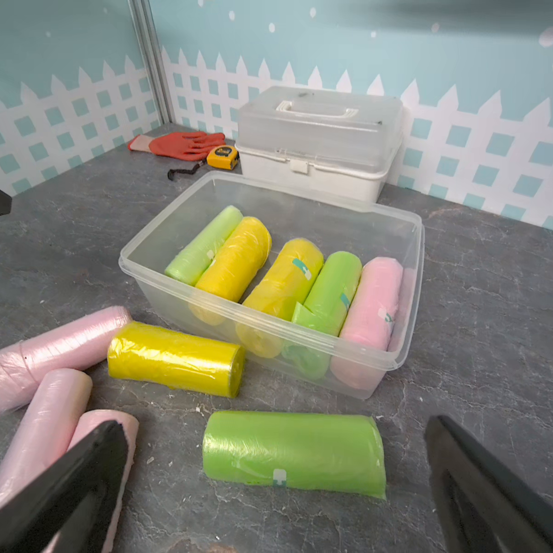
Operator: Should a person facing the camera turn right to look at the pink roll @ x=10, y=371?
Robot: yes
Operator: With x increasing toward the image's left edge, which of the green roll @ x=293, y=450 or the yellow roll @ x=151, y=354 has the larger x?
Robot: the yellow roll
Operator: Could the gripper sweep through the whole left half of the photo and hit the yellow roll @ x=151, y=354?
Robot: yes
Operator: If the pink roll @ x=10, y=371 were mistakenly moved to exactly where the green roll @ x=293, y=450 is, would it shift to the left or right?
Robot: right
